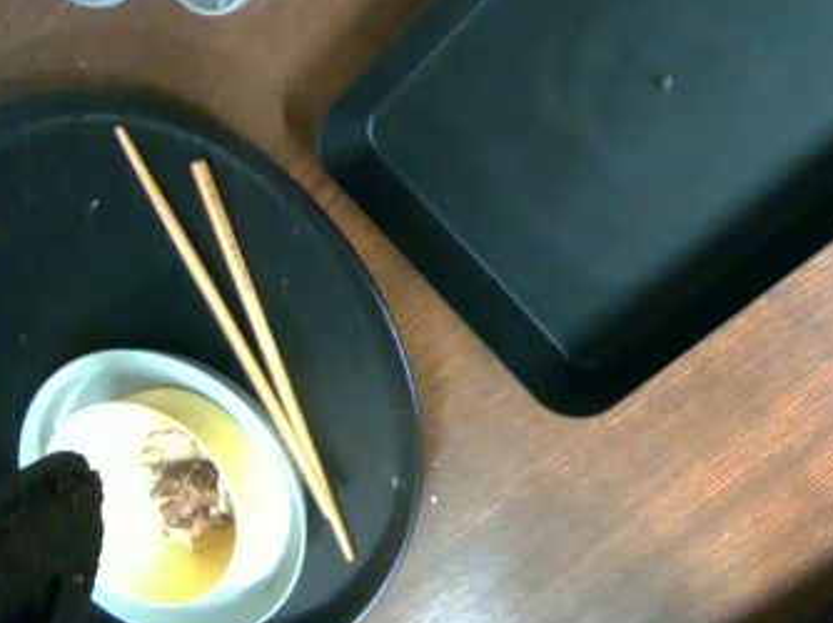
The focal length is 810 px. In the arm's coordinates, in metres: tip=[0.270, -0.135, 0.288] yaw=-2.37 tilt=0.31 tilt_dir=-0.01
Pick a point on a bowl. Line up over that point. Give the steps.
Bowl: at (115, 377)
Going straight down, the gripper lands at: (628, 148)
Gap right in the image: about -0.280 m
Gap up in the image: about -0.138 m
Image right, in the arm's axes = (cos(yaw), sin(yaw)) = (cos(-2.37), sin(-2.37)) = (-0.717, -0.697)
Image up, in the arm's axes = (-sin(yaw), cos(yaw)) = (0.697, -0.717)
Move = gap right * image right + gap up * image up = -0.280 * (-0.717, -0.697) + (-0.138) * (0.697, -0.717) = (0.105, 0.294) m
New position = tip + move = (0.270, -0.135) + (0.105, 0.294) = (0.375, 0.159) m
Length of the move = sqrt(0.105^2 + 0.294^2) = 0.312 m
Lined up already (within 0.02 m)? 0.312 >= 0.02, so no
